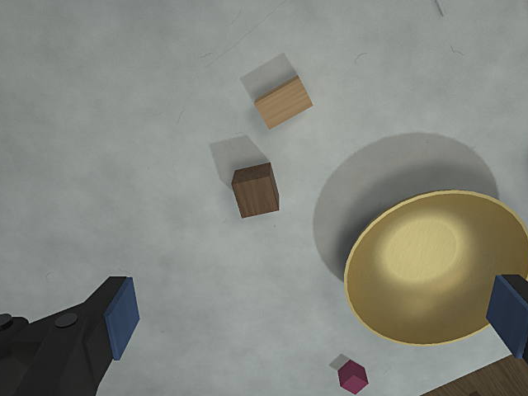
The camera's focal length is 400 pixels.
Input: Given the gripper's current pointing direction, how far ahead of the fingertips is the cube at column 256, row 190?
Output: Around 9.2 inches forward.
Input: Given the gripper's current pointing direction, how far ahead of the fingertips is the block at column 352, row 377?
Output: Around 10.1 inches forward.
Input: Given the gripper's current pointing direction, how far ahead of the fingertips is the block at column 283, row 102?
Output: Around 9.7 inches forward.
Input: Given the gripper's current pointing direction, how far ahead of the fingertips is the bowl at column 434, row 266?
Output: Around 10.7 inches forward.
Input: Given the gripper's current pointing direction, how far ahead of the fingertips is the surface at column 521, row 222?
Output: Around 8.8 inches forward.
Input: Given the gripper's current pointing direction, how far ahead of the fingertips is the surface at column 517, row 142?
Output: Around 10.7 inches forward.
